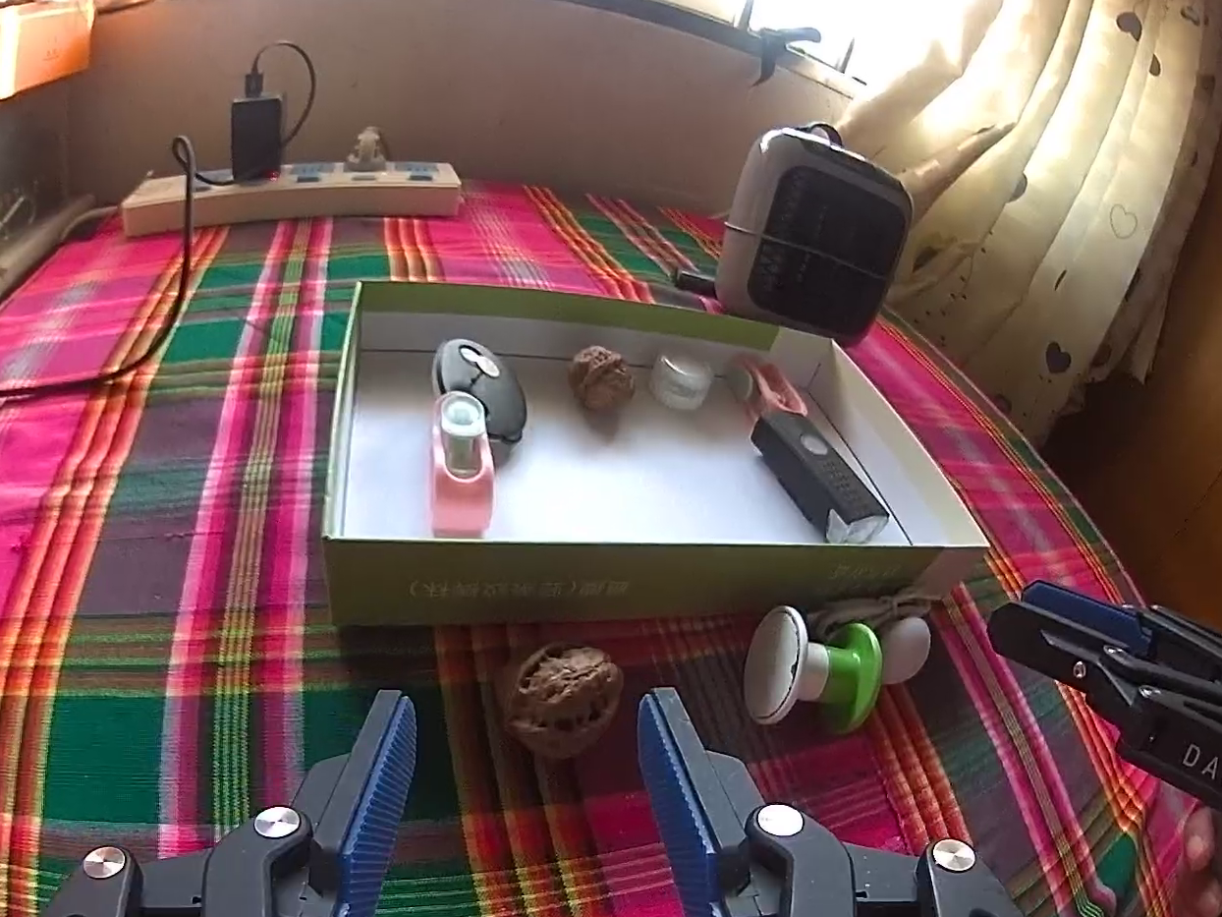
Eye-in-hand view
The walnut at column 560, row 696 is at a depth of 13.2 cm.
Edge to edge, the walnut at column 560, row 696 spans 3.0 cm.
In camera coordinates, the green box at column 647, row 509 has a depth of 21.3 cm.
